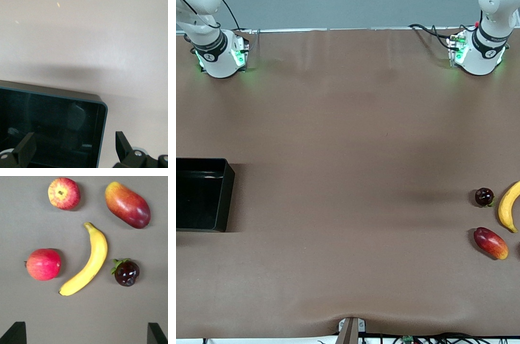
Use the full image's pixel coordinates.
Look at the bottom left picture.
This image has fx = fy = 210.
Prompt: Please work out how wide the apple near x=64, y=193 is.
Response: Approximately 6.7 cm.

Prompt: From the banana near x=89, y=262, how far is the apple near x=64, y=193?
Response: It's about 16.4 cm.

